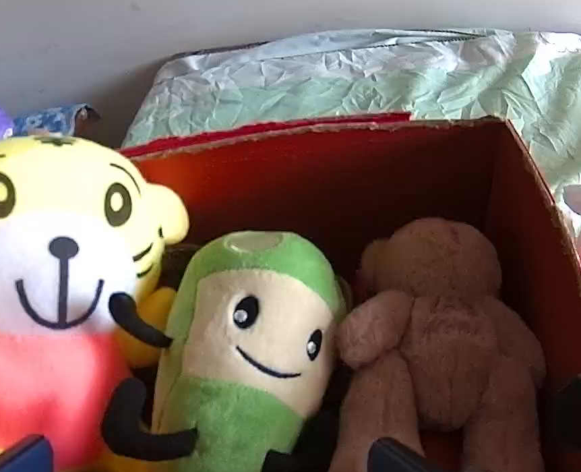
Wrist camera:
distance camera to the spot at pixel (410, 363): 8.0 inches
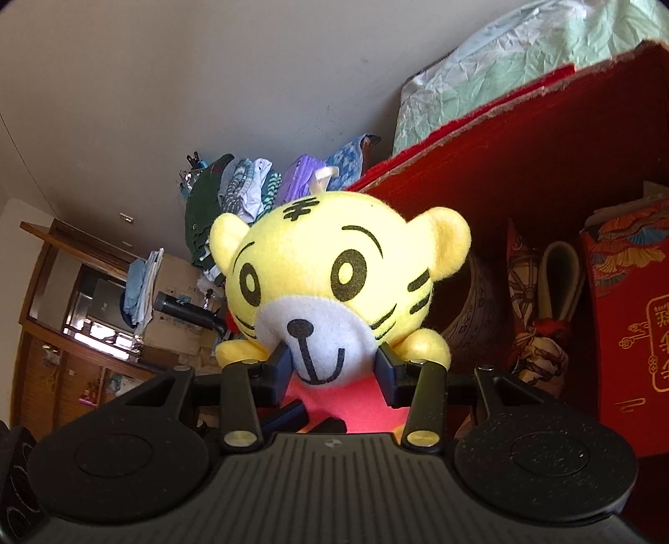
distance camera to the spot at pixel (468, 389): 3.2 inches
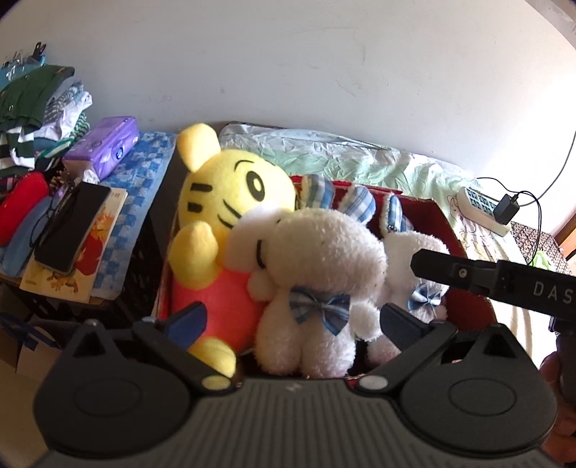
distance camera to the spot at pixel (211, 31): 16.9 inches
